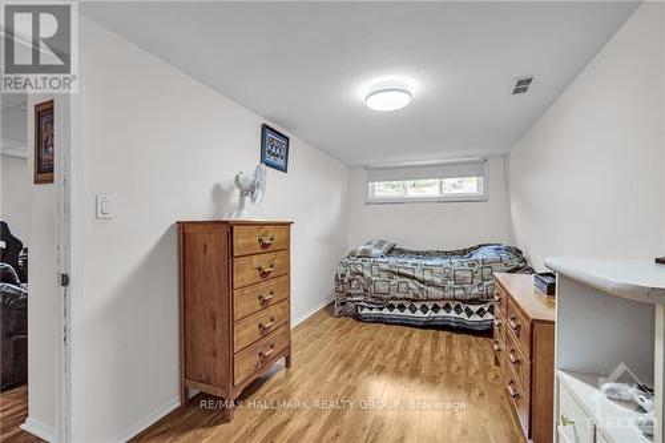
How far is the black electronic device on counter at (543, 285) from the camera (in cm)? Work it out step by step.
Edges: (546, 272), (546, 295)
True size ≈ 14.4 cm
Size in the image = 295 - 272 = 23 px
Focal length ≈ 290 px
Depth = focal length * true size / size in the image = 290 * 14.4 / 23 = 181.6 cm
